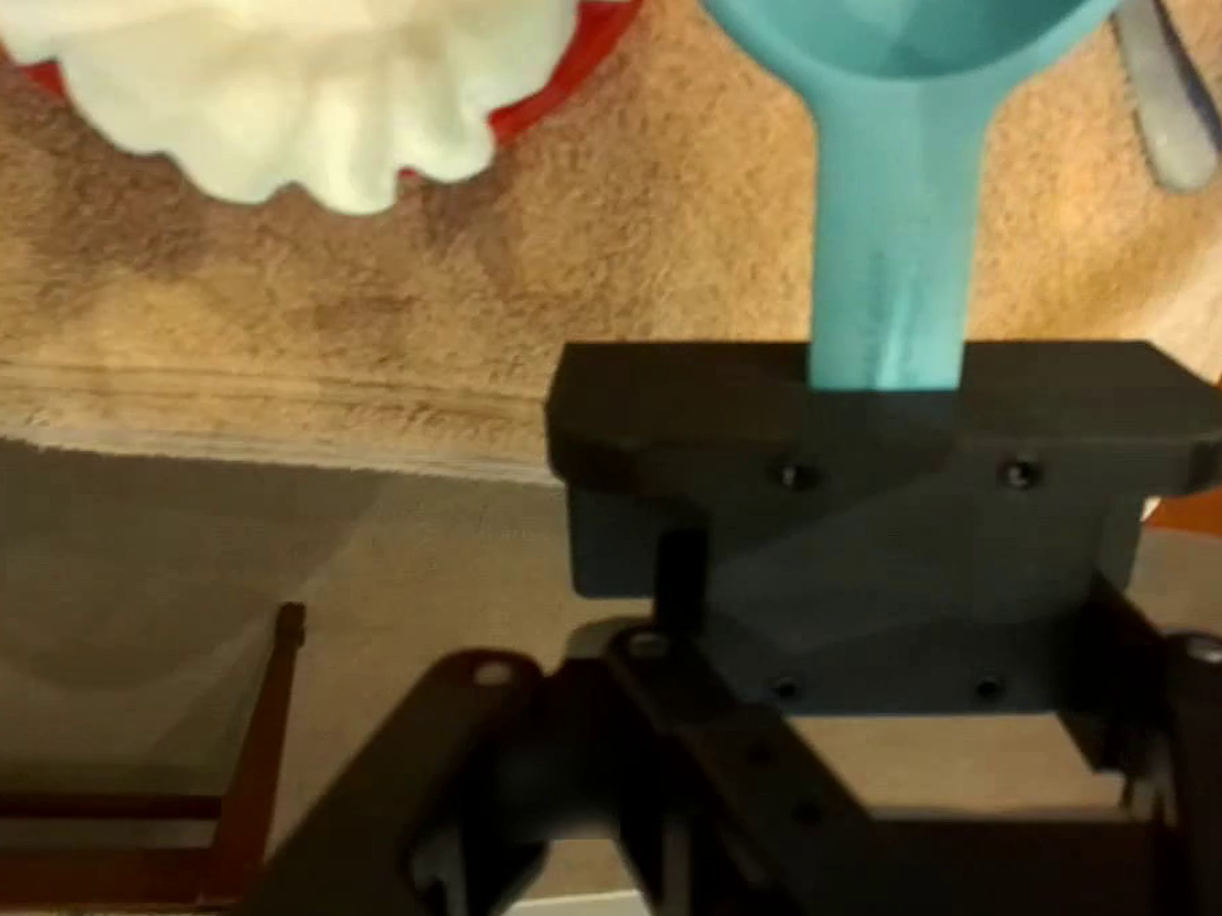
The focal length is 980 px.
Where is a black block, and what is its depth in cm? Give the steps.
Pixel: (901, 517)
Edge pixels: (569, 529), (1141, 527)
Size in pixels = √((1141 − 569)² + (529 − 527)²) = 572 px
Physical size ≈ 8.3 cm
Distance from the camera = focal length × physical size ÷ size in pixels = 980 × 8.3 ÷ 572 = 14.2 cm
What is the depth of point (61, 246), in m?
0.24
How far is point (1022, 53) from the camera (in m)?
0.12
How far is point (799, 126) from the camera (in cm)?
26.1
